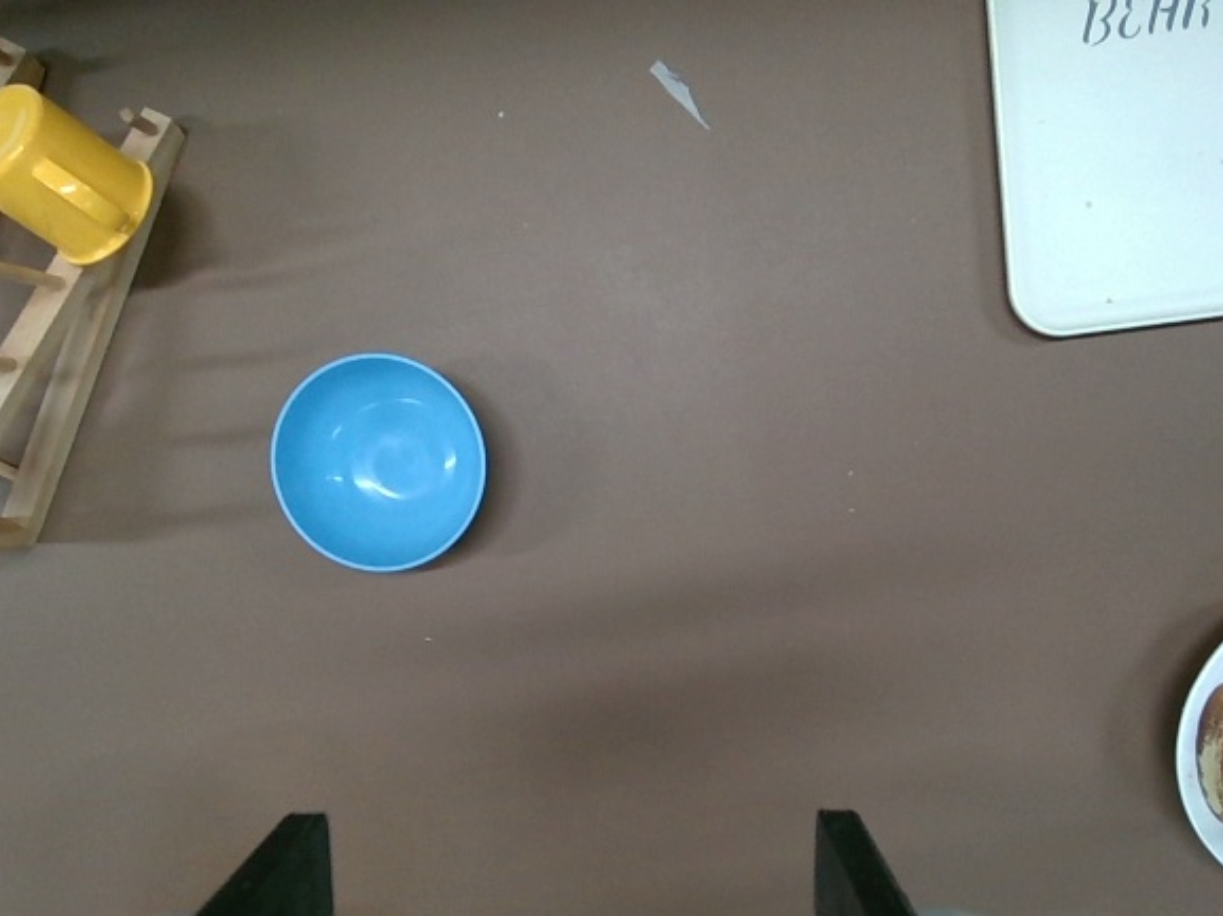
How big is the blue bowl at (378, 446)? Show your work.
True size ≈ 13.6 cm
Edges: (300, 384), (456, 540)
Size in pixels = √((456 - 300)² + (540 - 384)²) = 221 px
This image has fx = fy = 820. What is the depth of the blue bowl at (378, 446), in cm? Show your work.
Depth = focal length × true size / size in pixels = 820 × 13.6 / 221 = 50.5 cm
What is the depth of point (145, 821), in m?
0.593
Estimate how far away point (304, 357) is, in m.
0.554
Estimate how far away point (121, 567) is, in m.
0.574
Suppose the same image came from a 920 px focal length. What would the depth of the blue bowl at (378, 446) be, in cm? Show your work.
Depth = focal length × true size / size in pixels = 920 × 13.6 / 221 = 56.6 cm
